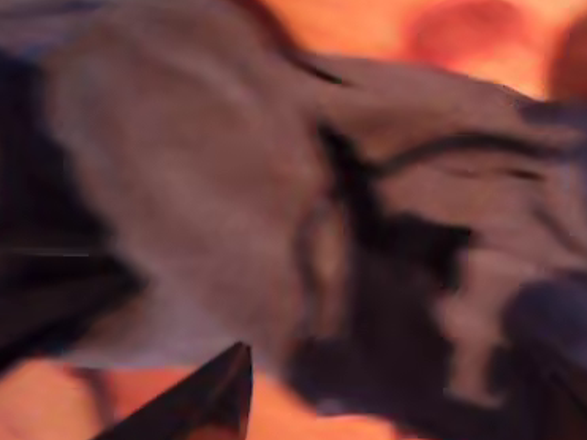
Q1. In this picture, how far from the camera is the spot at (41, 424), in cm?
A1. The spot at (41, 424) sits about 34.6 cm away.

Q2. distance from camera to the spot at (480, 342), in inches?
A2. The depth is 7.1 in.

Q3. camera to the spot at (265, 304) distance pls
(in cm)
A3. Somewhere near 22.4 cm.

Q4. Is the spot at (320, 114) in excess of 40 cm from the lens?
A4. Nope

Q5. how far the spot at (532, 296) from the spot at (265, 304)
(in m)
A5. I get 0.086 m.

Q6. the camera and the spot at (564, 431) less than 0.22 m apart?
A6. Yep

